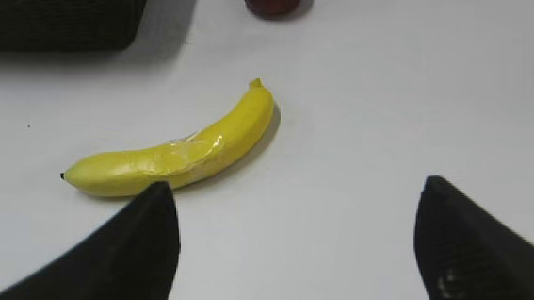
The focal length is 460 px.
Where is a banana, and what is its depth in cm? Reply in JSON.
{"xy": [181, 162], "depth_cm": 36.3}
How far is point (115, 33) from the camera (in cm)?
45.3
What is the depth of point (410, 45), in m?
0.457
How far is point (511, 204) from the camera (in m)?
0.356
